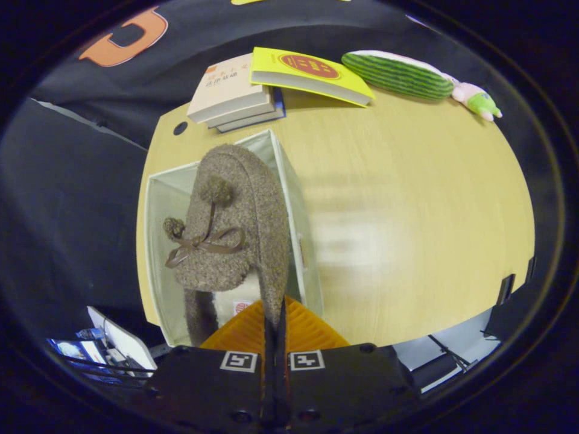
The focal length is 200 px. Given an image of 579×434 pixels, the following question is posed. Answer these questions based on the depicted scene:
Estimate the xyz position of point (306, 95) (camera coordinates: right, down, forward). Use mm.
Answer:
(50, -351, 408)

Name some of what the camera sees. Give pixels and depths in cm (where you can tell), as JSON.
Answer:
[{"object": "beige book", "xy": [228, 90], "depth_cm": 30.5}, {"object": "open storage box", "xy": [297, 199]}, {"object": "fuzzy slipper", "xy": [234, 229], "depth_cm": 13.0}, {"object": "bench", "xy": [424, 229], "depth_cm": 28.8}, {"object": "yellow book", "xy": [306, 75]}]

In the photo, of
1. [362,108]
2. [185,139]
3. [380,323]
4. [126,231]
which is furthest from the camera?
[126,231]

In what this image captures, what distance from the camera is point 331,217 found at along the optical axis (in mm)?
337

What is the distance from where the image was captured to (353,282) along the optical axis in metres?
0.303

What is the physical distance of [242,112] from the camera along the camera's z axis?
33.7cm

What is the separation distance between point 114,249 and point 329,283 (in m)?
0.977

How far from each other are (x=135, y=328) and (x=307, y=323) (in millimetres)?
1070

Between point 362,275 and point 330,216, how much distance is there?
12.9cm

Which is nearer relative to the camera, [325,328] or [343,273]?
[325,328]

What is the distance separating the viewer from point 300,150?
0.380m

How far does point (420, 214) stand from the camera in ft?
0.967

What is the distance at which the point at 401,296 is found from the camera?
0.896 feet

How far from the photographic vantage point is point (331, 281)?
1.027 ft

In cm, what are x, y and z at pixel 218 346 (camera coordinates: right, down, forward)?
(-3.5, 7.4, 7.4)

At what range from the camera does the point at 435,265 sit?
10.48 inches

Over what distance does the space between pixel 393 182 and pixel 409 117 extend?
210 mm

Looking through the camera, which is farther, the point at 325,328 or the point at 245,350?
the point at 325,328
